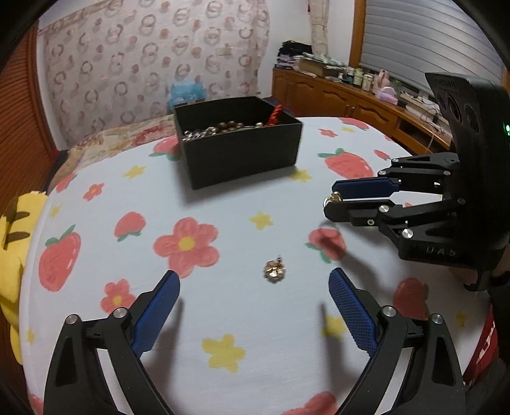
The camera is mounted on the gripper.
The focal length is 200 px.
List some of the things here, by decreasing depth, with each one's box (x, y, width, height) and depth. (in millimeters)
1. wooden cabinet: [273, 68, 178, 86], 1560 mm
2. blue plastic bag: [167, 83, 40, 31], 1545 mm
3. cardboard box: [299, 58, 40, 20], 1268 mm
4. black box: [174, 96, 128, 94], 178 mm

